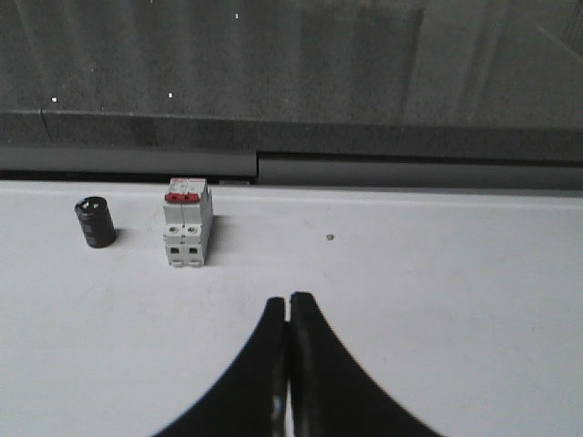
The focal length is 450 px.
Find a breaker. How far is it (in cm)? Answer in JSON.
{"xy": [189, 196], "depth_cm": 42.1}
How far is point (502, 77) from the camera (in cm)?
59.9
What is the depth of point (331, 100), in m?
0.53
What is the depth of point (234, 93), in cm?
54.1
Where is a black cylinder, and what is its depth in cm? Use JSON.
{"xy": [92, 209], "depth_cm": 44.3}
